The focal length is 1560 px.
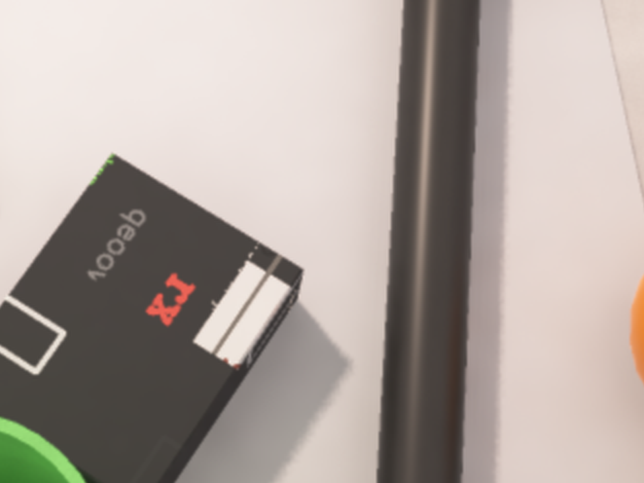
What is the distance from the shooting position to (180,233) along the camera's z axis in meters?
0.460

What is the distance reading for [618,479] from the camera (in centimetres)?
47.5

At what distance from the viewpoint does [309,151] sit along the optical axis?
1.655ft

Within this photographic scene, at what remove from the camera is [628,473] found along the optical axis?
0.476 metres
